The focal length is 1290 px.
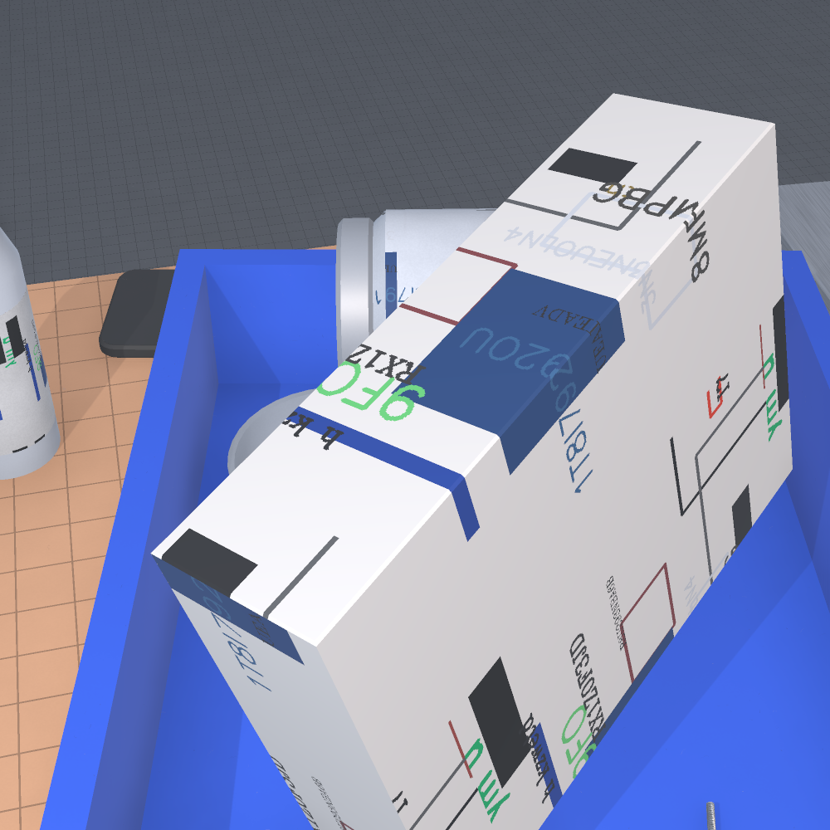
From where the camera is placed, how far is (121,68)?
108.84 inches

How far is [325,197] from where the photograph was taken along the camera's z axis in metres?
2.361

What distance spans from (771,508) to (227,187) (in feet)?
6.304

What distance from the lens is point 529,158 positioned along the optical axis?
8.122ft

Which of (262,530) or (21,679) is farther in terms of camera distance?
(21,679)

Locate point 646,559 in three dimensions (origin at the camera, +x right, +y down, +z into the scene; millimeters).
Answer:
(76, 47, 422)

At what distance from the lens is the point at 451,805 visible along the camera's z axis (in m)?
0.369

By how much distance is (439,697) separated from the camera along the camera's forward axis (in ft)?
1.132

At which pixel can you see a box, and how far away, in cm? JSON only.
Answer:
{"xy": [510, 485], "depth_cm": 34.0}

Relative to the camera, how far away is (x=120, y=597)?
0.449m

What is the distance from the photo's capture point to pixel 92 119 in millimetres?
2584

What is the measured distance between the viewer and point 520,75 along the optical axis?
108.34 inches

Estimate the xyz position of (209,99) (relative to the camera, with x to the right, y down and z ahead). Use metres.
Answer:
(-0.424, -0.652, 2.658)

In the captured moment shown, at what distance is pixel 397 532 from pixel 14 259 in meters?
0.309

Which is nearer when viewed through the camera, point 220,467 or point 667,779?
point 667,779

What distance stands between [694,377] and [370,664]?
0.506 feet

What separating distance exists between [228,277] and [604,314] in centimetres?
30.0

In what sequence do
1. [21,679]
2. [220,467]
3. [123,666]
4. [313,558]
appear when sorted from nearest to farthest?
1. [313,558]
2. [123,666]
3. [21,679]
4. [220,467]
